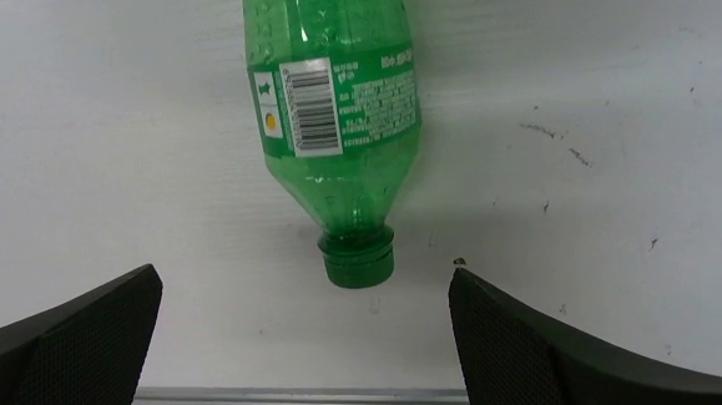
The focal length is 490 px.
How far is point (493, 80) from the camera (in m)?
0.20
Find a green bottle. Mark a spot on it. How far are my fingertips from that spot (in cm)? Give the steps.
Where the fingertips would meet: at (302, 278), depth ≈ 14.9 cm
Green bottle: at (327, 24), depth ≈ 15.3 cm
Forward = object depth - fingertip depth = 15.3 - 14.9 = 0.4 cm
Right of the fingertips ≈ 0.8 cm
Down from the fingertips ≈ -7.9 cm
Distance = sqrt(forward^2 + right^2 + down^2) = sqrt(0.4^2 + 0.8^2 + (-7.9)^2) = 8.0 cm
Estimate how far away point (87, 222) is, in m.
0.26
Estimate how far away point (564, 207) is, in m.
0.22
